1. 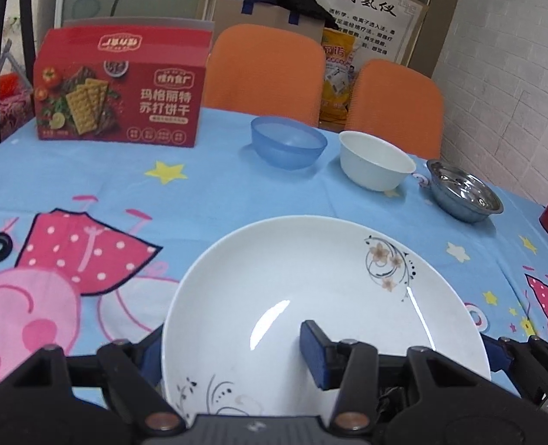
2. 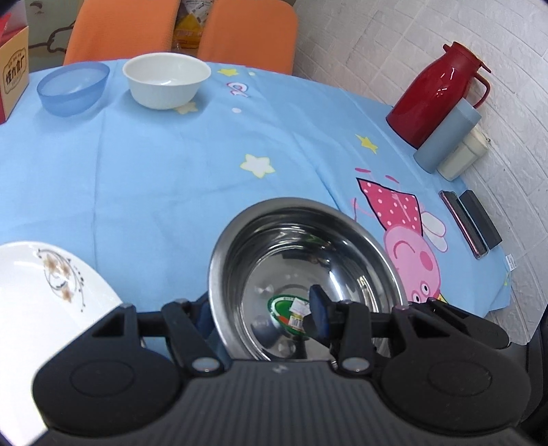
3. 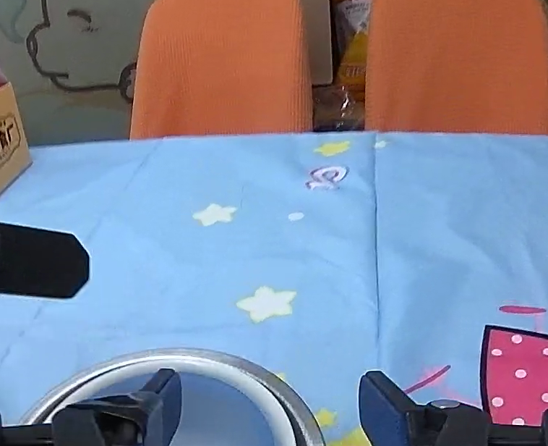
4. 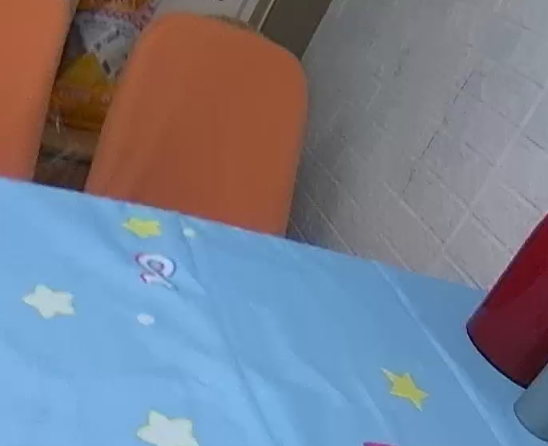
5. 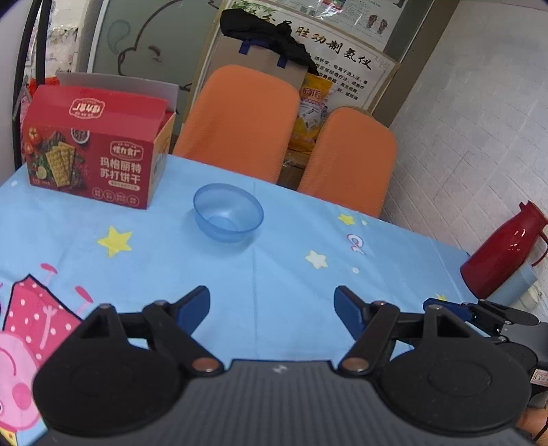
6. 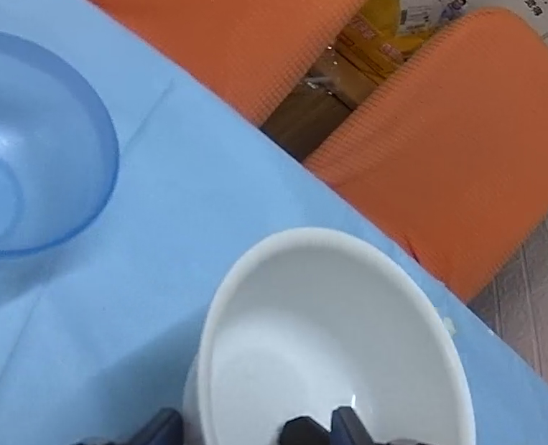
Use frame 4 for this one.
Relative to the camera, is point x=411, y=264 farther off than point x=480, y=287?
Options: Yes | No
Yes
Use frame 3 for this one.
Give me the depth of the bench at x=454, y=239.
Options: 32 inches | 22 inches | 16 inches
16 inches
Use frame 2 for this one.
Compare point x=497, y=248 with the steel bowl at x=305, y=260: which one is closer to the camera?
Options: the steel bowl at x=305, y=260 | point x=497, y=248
the steel bowl at x=305, y=260
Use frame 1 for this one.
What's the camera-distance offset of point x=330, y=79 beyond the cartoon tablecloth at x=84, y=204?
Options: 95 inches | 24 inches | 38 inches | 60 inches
38 inches
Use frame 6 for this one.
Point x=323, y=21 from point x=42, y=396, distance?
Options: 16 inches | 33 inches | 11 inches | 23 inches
23 inches
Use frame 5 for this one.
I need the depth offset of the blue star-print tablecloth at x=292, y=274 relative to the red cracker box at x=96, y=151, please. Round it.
4 inches
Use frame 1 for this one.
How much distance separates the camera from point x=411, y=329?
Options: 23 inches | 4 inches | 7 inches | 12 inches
7 inches
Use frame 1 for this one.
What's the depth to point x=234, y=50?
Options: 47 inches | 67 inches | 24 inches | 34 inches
34 inches
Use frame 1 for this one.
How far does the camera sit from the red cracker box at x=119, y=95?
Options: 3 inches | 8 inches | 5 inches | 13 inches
13 inches
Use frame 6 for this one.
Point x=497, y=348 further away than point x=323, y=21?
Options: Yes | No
No
